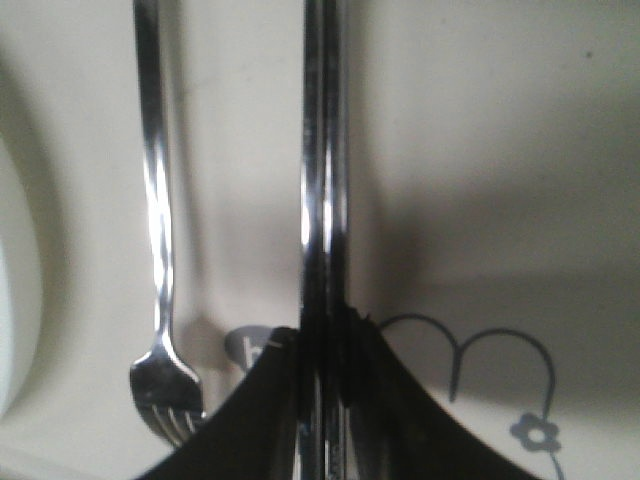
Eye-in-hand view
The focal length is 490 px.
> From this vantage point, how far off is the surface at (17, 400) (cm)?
18.4 cm
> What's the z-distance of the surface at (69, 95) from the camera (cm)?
14.0 cm
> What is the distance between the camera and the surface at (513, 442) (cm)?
12.9 cm
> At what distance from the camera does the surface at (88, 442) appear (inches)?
7.1 in
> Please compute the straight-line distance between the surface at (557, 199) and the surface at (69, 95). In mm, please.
130 mm
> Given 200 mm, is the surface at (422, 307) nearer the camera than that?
yes
